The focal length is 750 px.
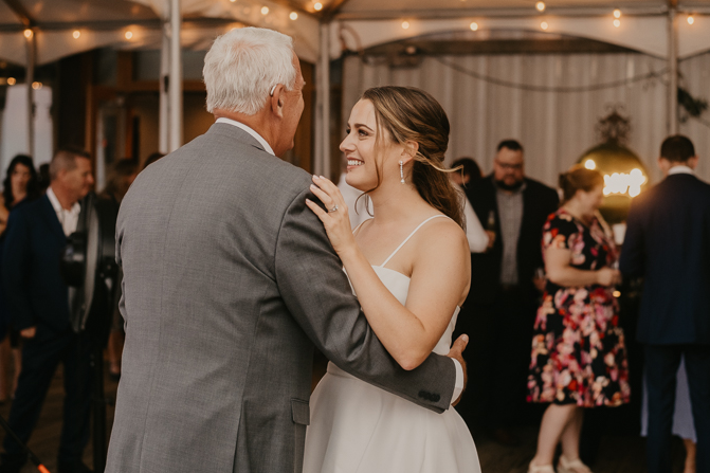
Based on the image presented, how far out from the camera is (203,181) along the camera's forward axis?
1331 mm

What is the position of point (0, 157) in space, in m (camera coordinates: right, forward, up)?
(-3.57, 7.57, 0.80)

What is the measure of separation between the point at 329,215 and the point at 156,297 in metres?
0.34

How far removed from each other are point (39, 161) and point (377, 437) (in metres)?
7.11

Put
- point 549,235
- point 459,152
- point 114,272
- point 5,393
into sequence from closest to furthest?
point 114,272 < point 549,235 < point 5,393 < point 459,152

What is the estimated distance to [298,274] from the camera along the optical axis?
1298mm

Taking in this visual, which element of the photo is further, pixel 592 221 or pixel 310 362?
pixel 592 221

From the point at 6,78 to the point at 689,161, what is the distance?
649cm

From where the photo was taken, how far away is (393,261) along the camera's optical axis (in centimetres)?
172

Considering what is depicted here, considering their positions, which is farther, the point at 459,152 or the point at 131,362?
the point at 459,152

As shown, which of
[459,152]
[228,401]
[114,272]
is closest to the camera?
[228,401]

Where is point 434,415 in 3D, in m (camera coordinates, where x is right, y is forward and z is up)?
(0.18, 1.68, -0.40)

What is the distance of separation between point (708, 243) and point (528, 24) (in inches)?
127

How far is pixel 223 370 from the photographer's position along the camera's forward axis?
1309mm

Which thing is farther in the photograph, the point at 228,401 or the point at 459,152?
the point at 459,152

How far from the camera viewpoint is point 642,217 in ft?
11.5

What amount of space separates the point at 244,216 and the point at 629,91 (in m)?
6.26

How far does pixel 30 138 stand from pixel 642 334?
616 centimetres

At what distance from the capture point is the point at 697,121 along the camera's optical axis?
255 inches

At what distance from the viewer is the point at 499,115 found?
7032 mm

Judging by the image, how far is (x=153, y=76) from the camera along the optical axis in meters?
8.65

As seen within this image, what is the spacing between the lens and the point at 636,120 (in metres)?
6.75

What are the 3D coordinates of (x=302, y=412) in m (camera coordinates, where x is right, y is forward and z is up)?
(-0.10, 1.40, -0.33)
